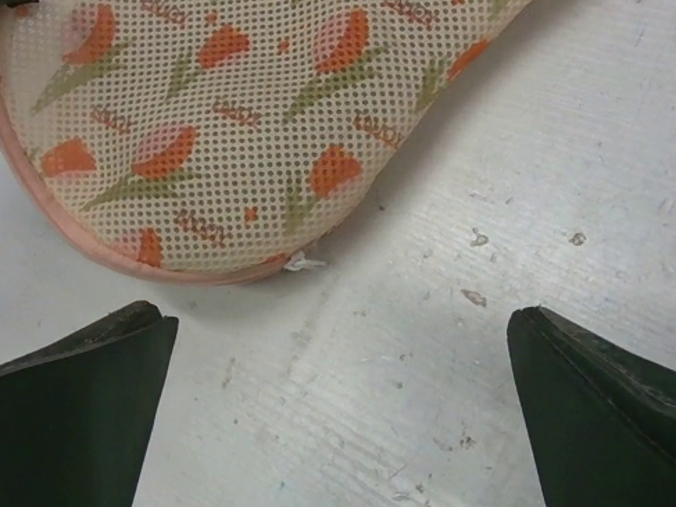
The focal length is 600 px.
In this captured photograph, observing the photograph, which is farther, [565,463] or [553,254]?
[553,254]

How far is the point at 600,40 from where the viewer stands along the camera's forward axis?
23.9cm

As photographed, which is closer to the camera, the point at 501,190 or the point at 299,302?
the point at 501,190

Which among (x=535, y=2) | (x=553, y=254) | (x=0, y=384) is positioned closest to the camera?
(x=0, y=384)

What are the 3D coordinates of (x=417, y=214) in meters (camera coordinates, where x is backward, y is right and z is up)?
(-0.253, 0.033, 0.016)

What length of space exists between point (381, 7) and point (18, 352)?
25.7cm

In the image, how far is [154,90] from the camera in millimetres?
253

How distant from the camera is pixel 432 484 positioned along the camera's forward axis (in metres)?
0.227

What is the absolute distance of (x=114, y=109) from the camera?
0.831ft

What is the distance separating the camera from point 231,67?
0.819 ft

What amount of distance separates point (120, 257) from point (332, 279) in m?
0.087

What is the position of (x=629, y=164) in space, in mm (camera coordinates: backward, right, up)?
(-224, 110, 34)

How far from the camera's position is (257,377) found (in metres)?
0.266

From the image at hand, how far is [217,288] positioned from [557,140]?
0.536 ft

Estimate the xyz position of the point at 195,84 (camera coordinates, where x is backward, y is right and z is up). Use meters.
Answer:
(-0.250, -0.059, 0.071)

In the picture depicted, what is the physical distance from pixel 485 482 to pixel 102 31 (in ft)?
0.791

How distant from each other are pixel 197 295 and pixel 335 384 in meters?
0.082

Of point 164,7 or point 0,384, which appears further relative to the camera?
point 164,7

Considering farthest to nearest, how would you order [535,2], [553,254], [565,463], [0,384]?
[535,2] → [553,254] → [565,463] → [0,384]

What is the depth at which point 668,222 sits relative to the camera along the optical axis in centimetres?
21.4

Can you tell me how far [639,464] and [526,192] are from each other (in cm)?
16.5

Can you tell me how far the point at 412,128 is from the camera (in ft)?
0.863

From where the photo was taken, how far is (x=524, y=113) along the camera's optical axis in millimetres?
245
